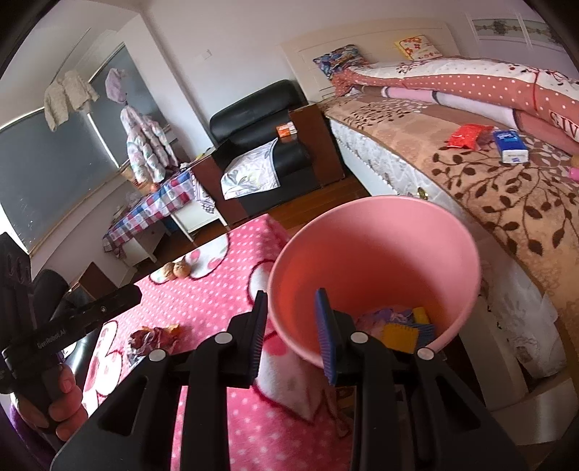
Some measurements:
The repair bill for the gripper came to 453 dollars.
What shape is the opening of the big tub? Round
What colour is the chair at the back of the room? The chair is black.
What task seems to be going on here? Tidying up a bedroom
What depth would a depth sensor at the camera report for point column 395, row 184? 60.0 cm
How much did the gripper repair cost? The gripper repair cost 453 dollars.
